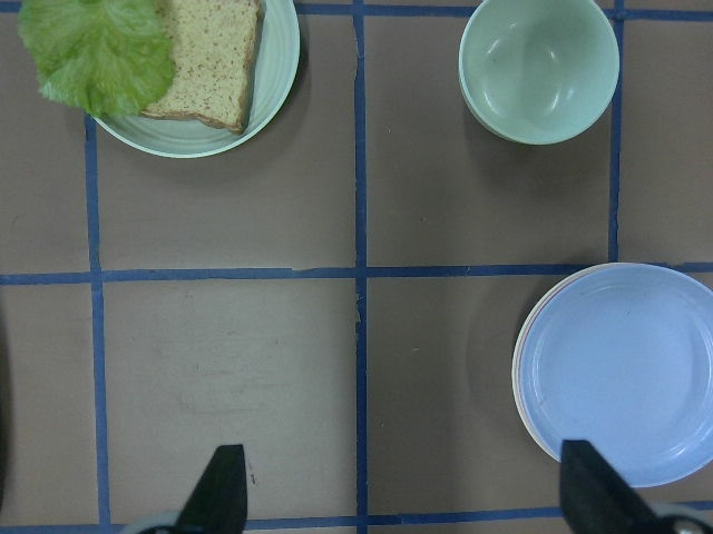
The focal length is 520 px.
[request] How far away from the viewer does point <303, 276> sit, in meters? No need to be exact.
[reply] approx. 0.48 meters
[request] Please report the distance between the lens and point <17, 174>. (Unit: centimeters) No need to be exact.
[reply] approx. 46 centimeters
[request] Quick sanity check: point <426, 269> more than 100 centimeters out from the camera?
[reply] no
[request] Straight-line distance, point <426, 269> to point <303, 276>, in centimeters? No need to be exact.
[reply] approx. 12 centimeters
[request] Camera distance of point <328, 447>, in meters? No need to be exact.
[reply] approx. 0.49 meters
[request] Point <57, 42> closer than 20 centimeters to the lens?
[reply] no
